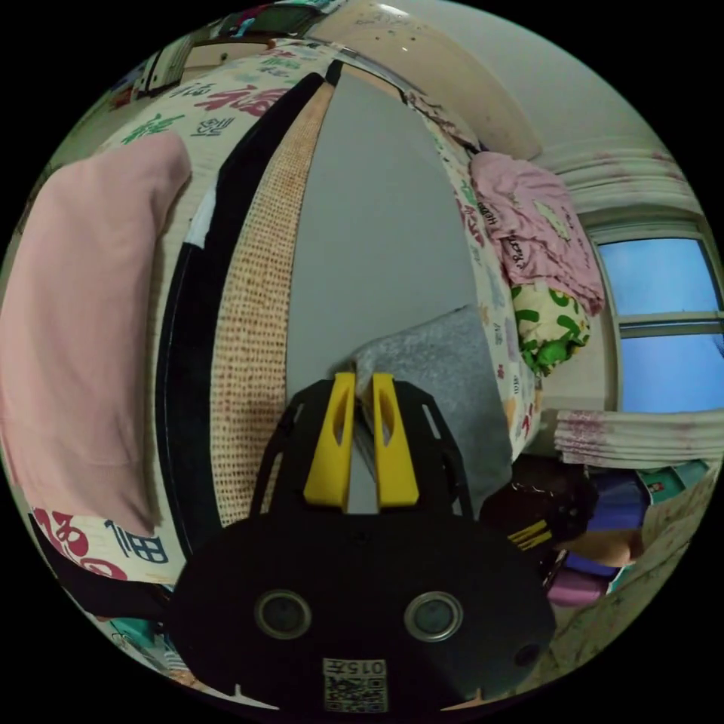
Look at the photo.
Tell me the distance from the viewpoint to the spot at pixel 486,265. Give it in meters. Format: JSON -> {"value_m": 0.730}
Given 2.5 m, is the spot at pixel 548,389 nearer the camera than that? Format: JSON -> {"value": true}
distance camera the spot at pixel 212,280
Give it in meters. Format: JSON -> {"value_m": 0.206}
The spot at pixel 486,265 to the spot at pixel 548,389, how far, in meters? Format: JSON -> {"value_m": 1.470}
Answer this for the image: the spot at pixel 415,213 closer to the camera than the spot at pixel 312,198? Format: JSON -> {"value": false}
